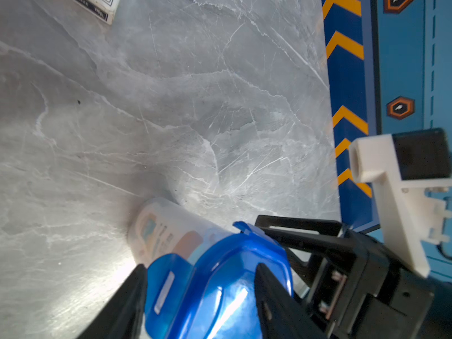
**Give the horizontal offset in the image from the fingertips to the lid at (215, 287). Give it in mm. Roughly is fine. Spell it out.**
Right: six millimetres

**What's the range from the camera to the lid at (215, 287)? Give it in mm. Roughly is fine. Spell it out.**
Ninety-two millimetres

